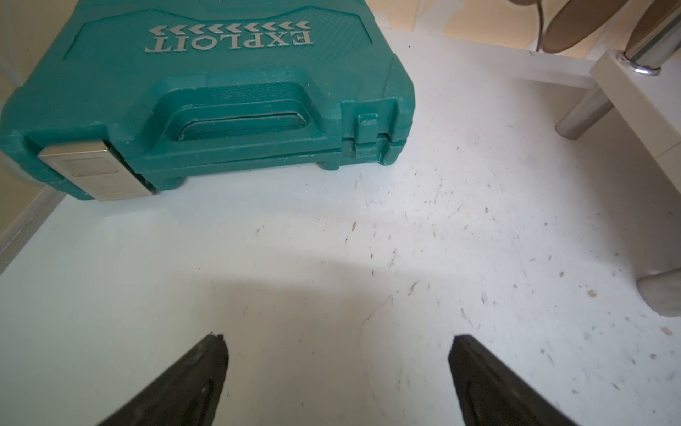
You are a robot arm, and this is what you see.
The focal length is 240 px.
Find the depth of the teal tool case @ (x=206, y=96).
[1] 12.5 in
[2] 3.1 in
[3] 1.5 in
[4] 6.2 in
4
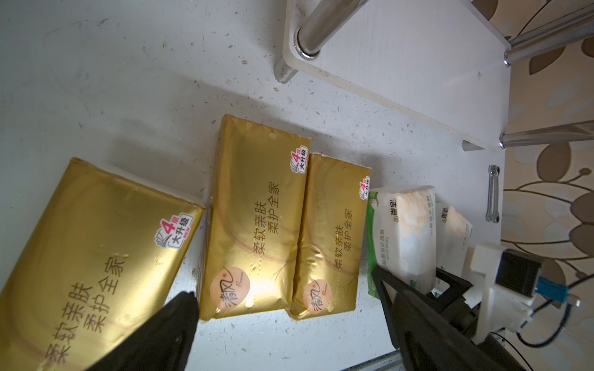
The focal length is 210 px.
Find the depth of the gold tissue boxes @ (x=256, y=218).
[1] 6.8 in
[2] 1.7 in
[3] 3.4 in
1
